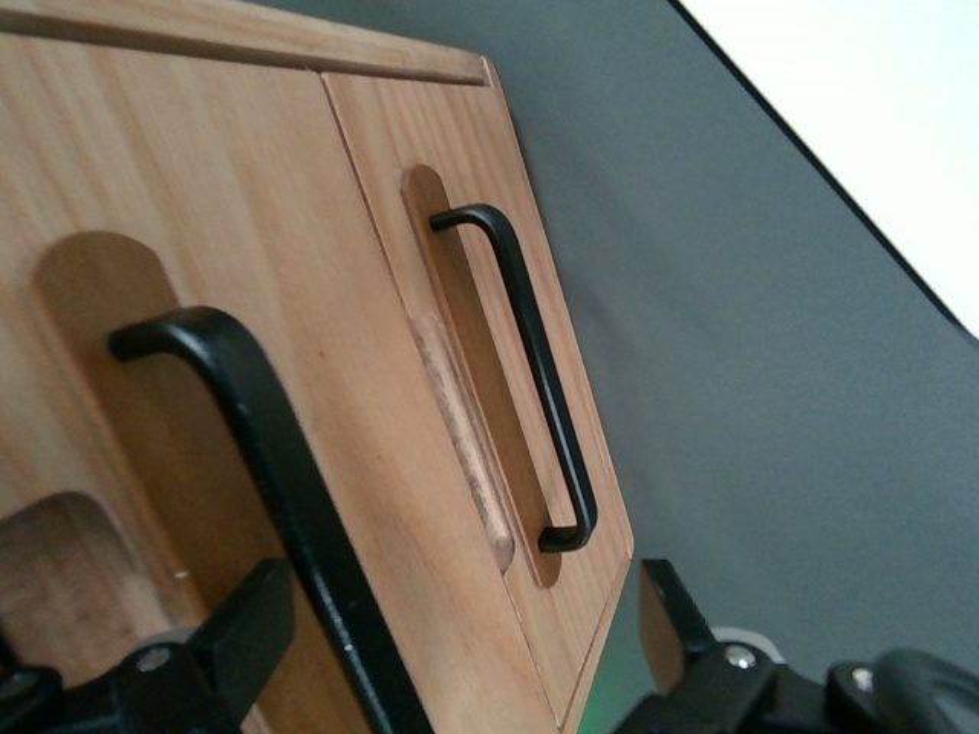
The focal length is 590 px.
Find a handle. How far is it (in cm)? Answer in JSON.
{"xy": [199, 335], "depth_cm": 11.6}
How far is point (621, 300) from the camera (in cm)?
36.7
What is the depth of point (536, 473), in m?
0.296
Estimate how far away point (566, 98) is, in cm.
33.4
